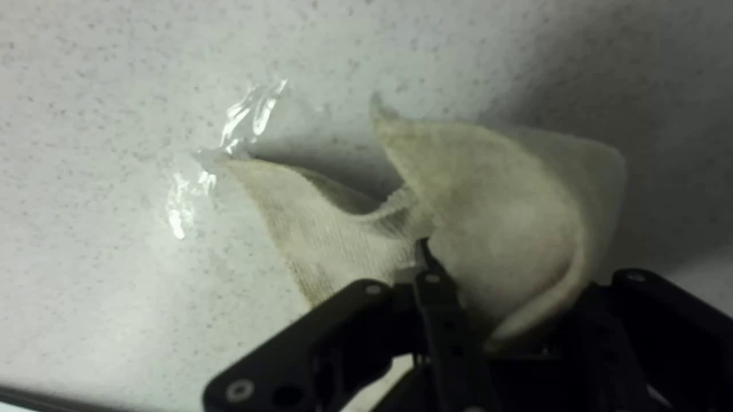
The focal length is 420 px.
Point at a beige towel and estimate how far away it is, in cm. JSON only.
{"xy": [510, 193], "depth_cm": 13.2}
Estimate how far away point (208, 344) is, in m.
0.222
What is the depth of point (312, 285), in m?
0.191
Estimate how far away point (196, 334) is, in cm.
22.1
